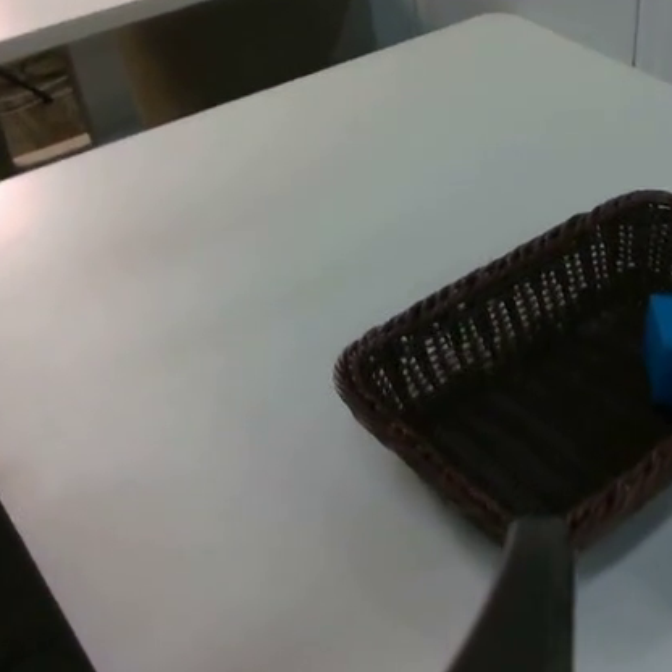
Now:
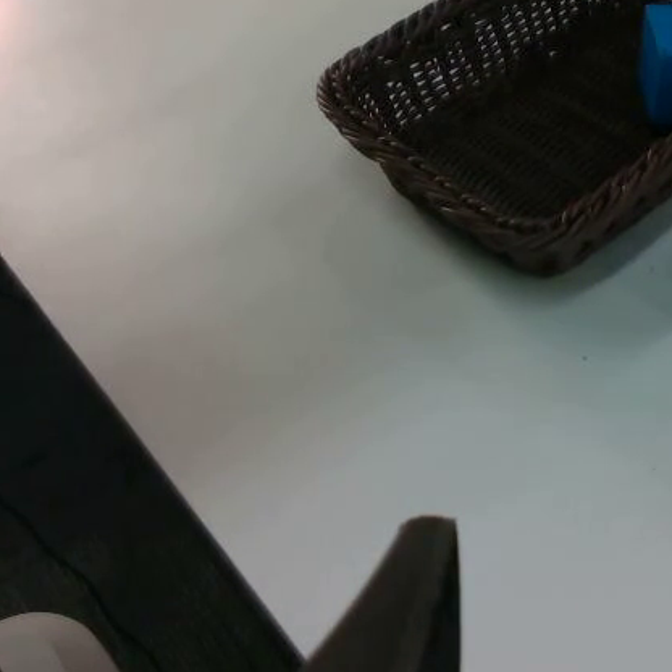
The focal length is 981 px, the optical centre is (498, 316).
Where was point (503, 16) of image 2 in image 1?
[515, 295]
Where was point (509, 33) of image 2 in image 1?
[520, 309]
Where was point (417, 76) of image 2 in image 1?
[430, 352]
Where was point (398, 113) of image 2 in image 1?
[410, 386]
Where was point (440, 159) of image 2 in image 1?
[450, 432]
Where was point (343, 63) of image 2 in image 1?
[360, 344]
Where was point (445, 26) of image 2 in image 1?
[459, 305]
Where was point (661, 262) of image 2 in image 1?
[665, 552]
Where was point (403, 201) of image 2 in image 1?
[411, 472]
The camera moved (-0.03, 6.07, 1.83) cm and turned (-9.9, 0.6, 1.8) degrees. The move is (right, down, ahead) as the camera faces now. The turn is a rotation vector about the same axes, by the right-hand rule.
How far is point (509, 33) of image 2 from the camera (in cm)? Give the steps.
Same point in image 1: (520, 309)
Lens distortion: small
With the camera's turn undone = (520, 309) rotated by (9.9, -0.6, -1.8) degrees = (507, 137)
Disparity in y = 137 - 33 = 104 px
Pixels from centre = 137 - 316 = -179 px
Depth = (focal length * move down - pixels from centre * move ahead) / disparity = (981 * 6.07 - (-179) * 1.83) / 104 = (5954.67 - (-327.57)) / 104 = 6282.24 / 104 = 60.4 cm
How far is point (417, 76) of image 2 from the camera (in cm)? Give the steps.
Same point in image 1: (430, 352)
Lens distortion: small
With the camera's turn undone = (430, 352) rotated by (9.9, -0.6, -1.8) degrees = (418, 184)
Disparity in y = 184 - 76 = 108 px
Pixels from centre = 184 - 316 = -132 px
Depth = (focal length * move down - pixels from centre * move ahead) / disparity = (981 * 6.07 - (-132) * 1.83) / 108 = (5954.67 - (-241.56)) / 108 = 6196.23 / 108 = 57.4 cm
